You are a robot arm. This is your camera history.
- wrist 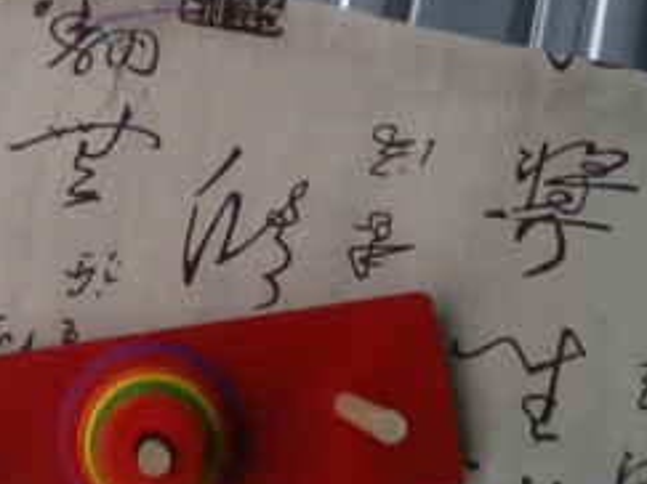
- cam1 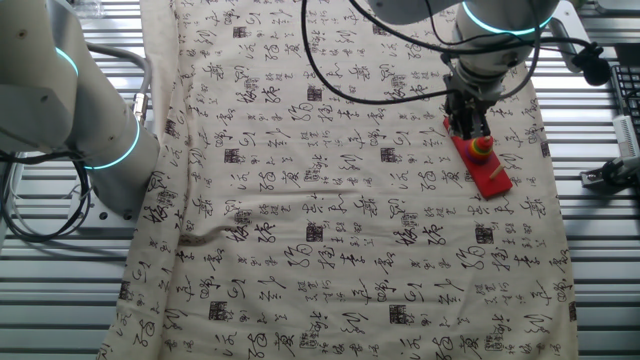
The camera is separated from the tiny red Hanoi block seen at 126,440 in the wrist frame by 29.9 centimeters.
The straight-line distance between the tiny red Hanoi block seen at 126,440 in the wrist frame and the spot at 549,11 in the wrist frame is 19.1 centimeters.
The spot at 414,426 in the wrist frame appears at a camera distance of 35.7 centimeters.
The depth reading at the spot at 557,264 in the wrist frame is 37.7 centimeters.
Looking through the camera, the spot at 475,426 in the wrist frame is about 37.0 centimeters away.
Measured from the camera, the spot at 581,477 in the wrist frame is 37.4 centimeters away.
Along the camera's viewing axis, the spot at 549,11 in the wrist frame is 38.5 centimeters out.
